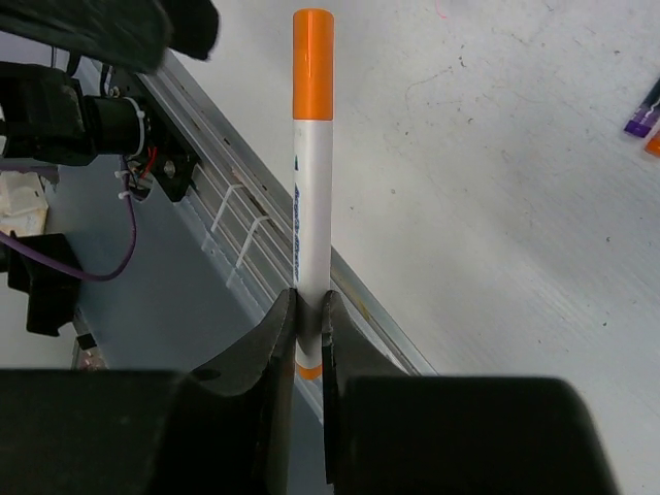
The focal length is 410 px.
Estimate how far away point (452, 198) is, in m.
0.25
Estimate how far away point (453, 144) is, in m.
0.24
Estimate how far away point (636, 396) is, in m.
0.20
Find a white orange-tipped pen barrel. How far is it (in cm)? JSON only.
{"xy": [312, 23], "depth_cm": 11.3}
